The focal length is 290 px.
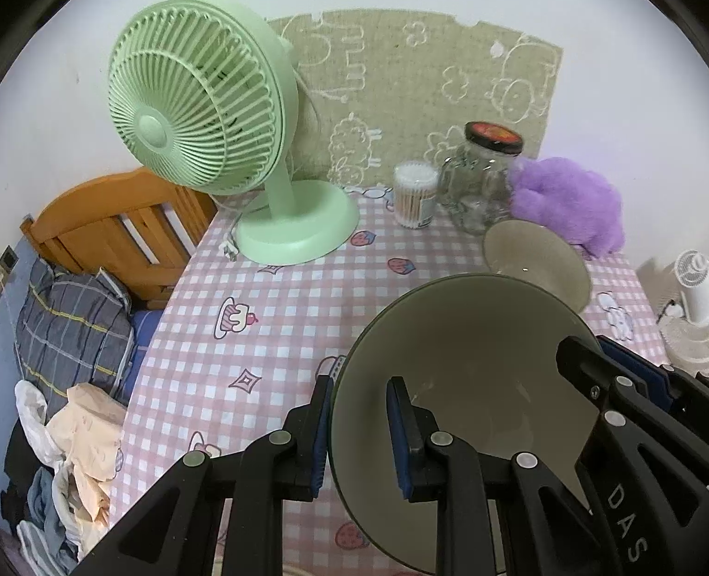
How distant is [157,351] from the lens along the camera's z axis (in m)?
0.27

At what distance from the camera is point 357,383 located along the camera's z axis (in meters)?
0.10

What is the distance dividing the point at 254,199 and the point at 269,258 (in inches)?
5.03

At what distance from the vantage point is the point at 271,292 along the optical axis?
31.3cm

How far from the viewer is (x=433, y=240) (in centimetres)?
35.0

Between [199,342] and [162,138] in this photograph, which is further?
[199,342]

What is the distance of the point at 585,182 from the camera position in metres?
0.28

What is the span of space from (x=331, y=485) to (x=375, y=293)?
7.69 inches

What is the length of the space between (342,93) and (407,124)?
3.94 inches

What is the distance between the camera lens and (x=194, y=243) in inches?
20.33

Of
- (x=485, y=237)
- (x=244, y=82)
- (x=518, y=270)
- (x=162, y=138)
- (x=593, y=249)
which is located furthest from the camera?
(x=593, y=249)

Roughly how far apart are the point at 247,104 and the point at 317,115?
0.23m

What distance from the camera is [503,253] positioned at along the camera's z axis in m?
0.27

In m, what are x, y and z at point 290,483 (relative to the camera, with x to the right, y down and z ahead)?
(-0.017, 0.050, 0.060)

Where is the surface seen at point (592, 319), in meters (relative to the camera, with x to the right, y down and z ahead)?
(0.297, 0.033, 0.262)

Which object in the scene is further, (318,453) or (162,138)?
(162,138)

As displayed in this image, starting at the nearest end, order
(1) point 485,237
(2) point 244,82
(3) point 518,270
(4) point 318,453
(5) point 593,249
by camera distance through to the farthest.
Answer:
(4) point 318,453
(2) point 244,82
(1) point 485,237
(3) point 518,270
(5) point 593,249

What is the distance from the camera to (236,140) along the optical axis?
176 mm

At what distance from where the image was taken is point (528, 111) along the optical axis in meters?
0.29

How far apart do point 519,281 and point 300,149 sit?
1.260 feet

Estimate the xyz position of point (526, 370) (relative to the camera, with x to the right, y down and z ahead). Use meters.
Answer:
(0.087, 0.040, 0.120)

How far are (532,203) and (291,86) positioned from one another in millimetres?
330
